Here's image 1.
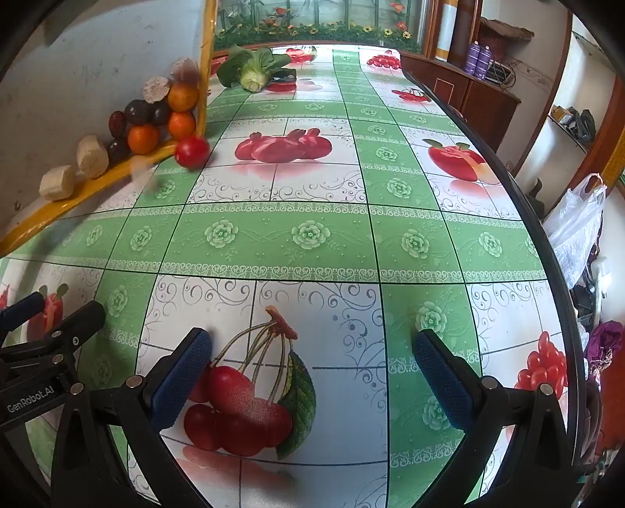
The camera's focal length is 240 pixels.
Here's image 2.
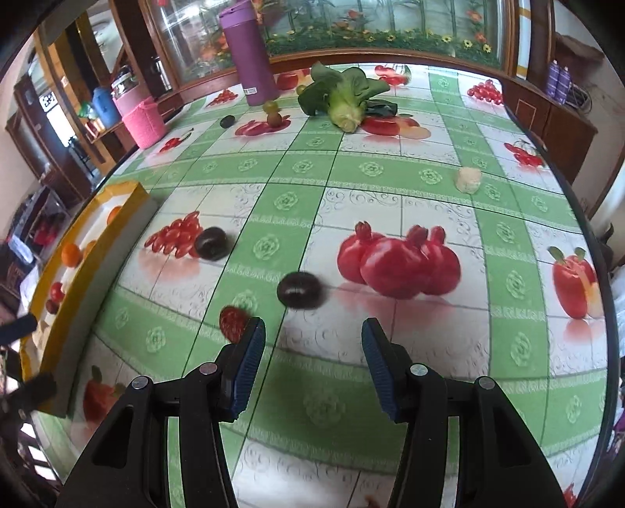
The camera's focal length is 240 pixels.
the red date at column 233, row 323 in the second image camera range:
137 mm
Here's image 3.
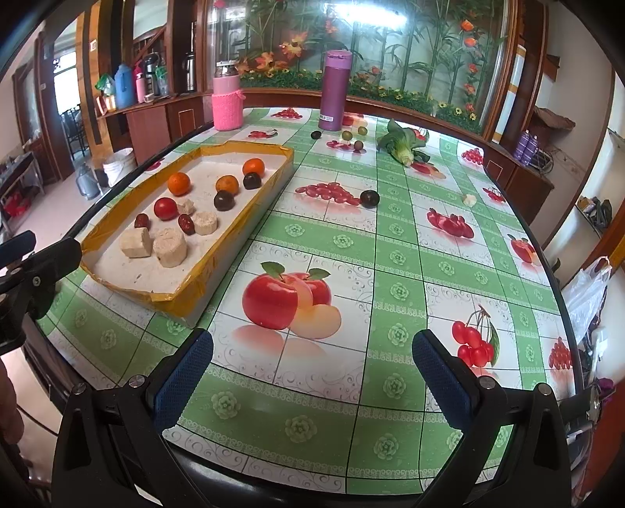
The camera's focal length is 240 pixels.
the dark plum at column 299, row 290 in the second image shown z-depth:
137 mm
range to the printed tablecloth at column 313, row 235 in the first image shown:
144 mm
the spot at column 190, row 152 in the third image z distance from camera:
347 mm
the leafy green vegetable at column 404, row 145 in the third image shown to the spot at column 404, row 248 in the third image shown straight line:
289 mm
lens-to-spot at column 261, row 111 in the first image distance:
244 mm
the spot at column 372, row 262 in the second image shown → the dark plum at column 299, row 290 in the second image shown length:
55 mm
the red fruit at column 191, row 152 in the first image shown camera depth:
163 mm
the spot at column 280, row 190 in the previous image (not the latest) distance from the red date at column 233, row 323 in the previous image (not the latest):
129 mm
